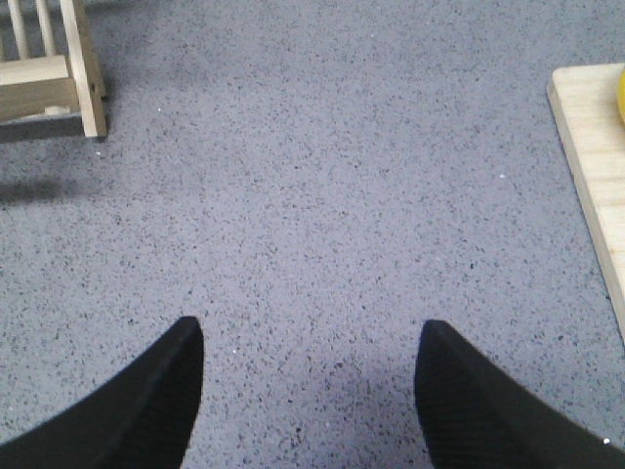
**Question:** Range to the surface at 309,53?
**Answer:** 16.5 in

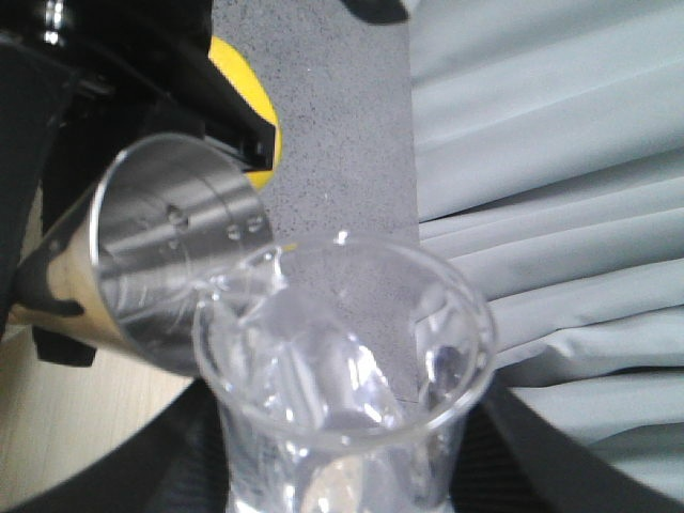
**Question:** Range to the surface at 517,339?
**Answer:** 19.4 in

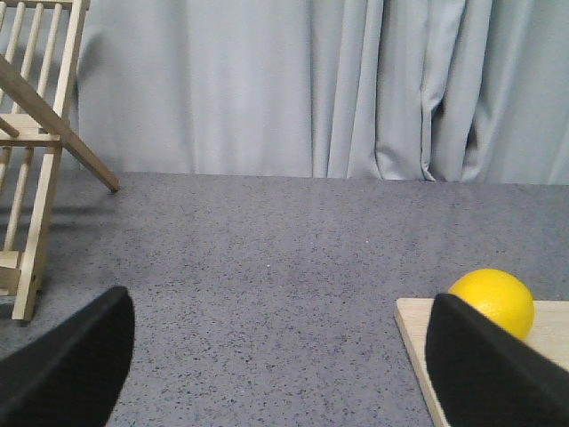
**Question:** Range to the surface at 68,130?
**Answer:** 18.5 in

